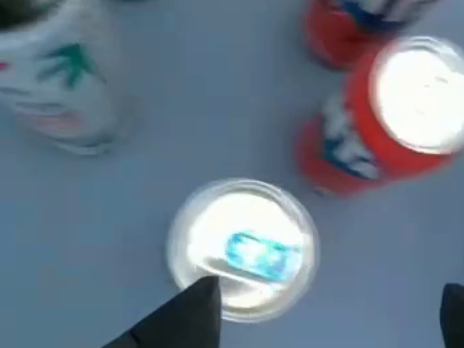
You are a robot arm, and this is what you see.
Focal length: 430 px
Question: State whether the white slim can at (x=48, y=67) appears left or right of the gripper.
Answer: left

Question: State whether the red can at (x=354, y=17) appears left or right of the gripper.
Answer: right

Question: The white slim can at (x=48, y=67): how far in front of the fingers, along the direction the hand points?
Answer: 0.058 m

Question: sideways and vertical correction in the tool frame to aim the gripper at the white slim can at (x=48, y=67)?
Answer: left: 0.094 m; up: 0.057 m

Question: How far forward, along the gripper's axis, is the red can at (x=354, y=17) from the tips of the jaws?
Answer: 0.183 m

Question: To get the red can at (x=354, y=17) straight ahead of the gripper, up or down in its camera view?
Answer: up

